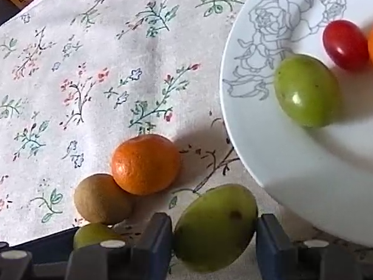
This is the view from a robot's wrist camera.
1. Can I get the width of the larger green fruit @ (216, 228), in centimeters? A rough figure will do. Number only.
3
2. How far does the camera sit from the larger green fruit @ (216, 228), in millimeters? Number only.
138
